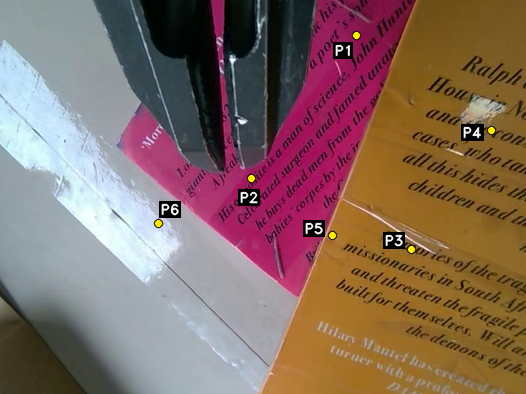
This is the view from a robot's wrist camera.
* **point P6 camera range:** 6.8 inches.
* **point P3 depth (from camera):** 4.2 inches.
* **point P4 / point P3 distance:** 1.6 inches.
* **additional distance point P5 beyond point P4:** 0.8 inches.
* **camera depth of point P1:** 4.1 inches.
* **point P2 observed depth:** 5.1 inches.
